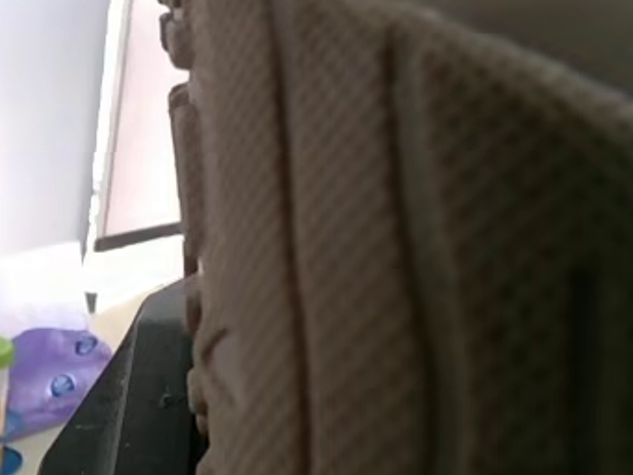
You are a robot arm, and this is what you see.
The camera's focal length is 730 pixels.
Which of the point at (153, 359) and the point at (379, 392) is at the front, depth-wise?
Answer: the point at (379, 392)
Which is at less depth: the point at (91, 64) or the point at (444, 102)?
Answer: the point at (444, 102)
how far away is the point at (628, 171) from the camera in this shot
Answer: 4.4 cm
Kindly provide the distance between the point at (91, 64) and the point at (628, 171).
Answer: 105.1 cm
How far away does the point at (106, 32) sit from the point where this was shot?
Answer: 102.2 cm
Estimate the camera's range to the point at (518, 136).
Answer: 4.5 cm
